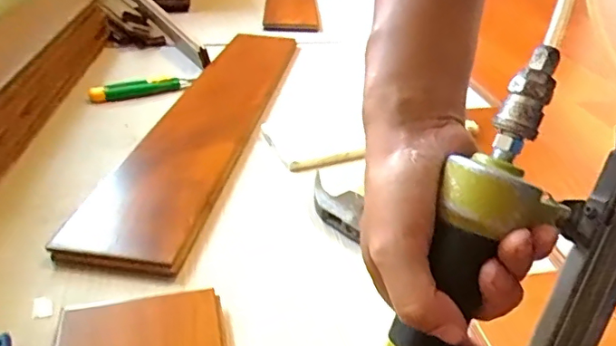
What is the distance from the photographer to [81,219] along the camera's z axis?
0.506 meters

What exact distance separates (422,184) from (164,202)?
35.6 cm

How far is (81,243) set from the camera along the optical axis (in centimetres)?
47.2

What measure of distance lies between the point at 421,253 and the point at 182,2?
1090 millimetres

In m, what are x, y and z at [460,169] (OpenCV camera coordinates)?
(0.079, -0.002, 0.273)

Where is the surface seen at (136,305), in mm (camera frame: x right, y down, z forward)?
(-140, 108, 430)

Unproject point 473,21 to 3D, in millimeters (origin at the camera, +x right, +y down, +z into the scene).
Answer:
(102, -93, 324)

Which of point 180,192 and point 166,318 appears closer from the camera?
point 166,318

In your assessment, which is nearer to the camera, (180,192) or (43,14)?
(180,192)

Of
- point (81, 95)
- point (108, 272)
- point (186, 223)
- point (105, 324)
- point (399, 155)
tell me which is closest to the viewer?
point (399, 155)

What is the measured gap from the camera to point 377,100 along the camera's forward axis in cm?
30.6

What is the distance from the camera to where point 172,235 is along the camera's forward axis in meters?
0.529

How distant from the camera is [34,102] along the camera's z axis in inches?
26.61

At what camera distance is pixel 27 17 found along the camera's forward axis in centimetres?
107.1

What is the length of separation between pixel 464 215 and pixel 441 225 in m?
0.018

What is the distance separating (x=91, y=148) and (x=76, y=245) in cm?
35.1

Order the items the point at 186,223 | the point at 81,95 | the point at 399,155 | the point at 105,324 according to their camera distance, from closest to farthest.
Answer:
the point at 399,155, the point at 105,324, the point at 186,223, the point at 81,95

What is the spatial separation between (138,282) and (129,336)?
0.223 ft

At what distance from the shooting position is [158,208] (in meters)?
0.549

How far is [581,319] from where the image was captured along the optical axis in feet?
1.047

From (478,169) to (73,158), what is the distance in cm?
67.3

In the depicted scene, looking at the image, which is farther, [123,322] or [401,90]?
[123,322]

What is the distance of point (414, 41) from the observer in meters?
0.312
